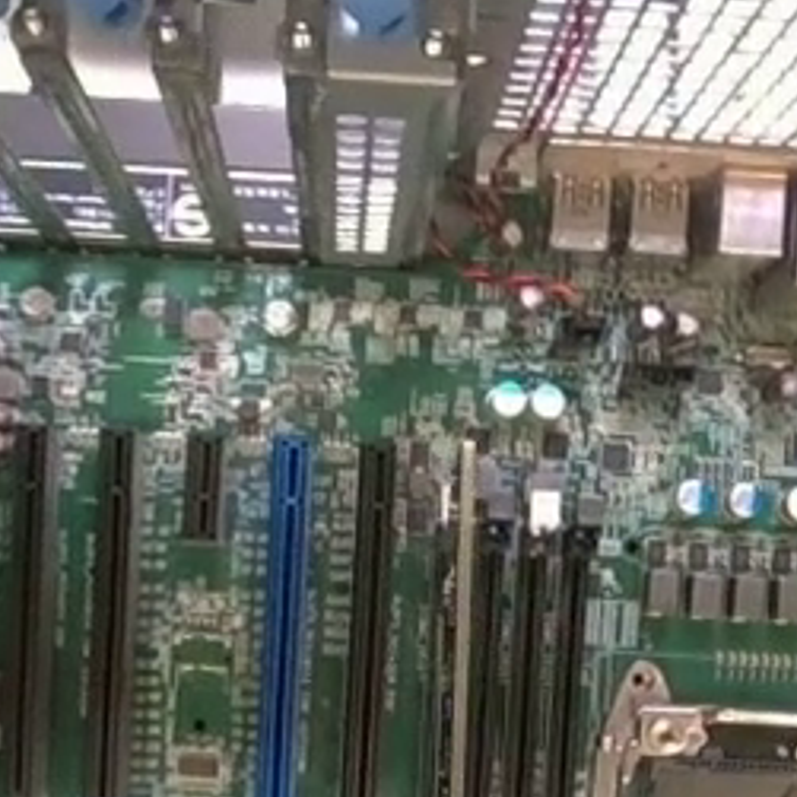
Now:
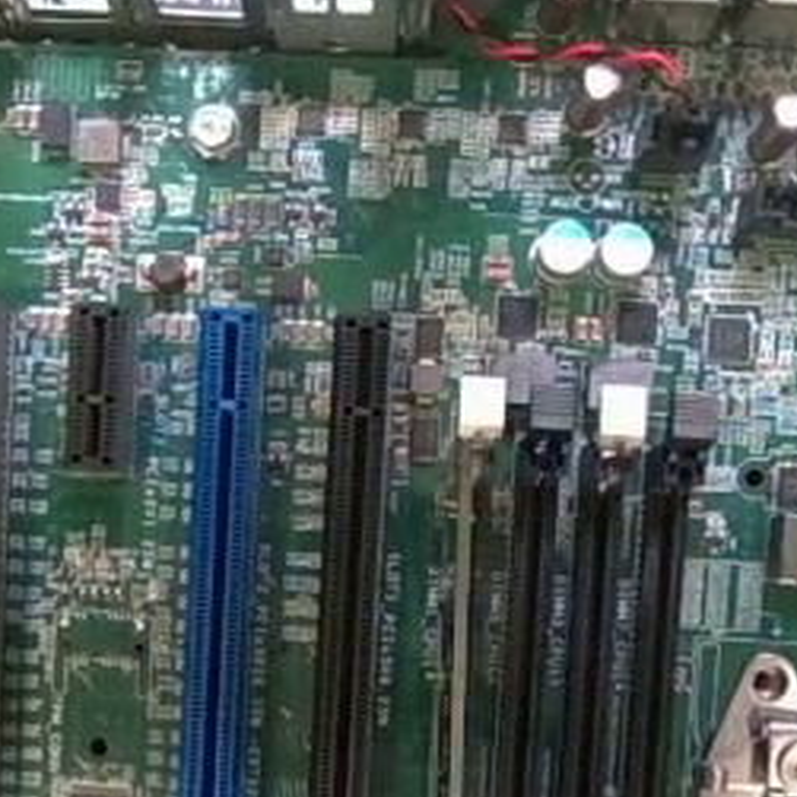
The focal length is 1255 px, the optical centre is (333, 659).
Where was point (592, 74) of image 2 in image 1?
[525, 293]
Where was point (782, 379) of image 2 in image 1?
[650, 482]
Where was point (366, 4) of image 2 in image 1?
[383, 238]
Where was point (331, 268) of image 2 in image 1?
[356, 408]
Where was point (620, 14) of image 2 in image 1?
[542, 250]
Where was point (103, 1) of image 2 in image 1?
[206, 230]
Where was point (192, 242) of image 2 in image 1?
[263, 390]
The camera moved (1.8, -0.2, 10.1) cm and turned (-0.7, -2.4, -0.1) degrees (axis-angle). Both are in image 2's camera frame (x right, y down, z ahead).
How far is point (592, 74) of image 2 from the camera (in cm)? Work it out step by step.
Match in image 1: (525, 293)
Lens distortion: small
Without the rotation = (525, 293) rotated by (0.7, 2.4, 0.1) degrees = (581, 274)
Disparity in y = 274 - 74 = 200 px
Pixels from centre = 274 - 659 = -385 px
Depth = (focal length * move down - pixels from centre * move ahead) / disparity = (1255 * (-0.2) - (-385) * 10.1) / 200 = (-251 - (-3888.5)) / 200 = 3637.5 / 200 = 18.2 cm
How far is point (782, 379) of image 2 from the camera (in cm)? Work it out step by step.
Match in image 1: (650, 482)
Lens distortion: small
Without the rotation = (650, 482) rotated by (0.7, 2.4, 0.1) degrees = (708, 465)
Disparity in y = 465 - 379 = 86 px
Pixels from centre = 465 - 659 = -194 px
Depth = (focal length * move down - pixels from centre * move ahead) / disparity = (1255 * (-0.2) - (-194) * 10.1) / 86 = (-251 - (-1959.4)) / 86 = 1708.4 / 86 = 19.9 cm
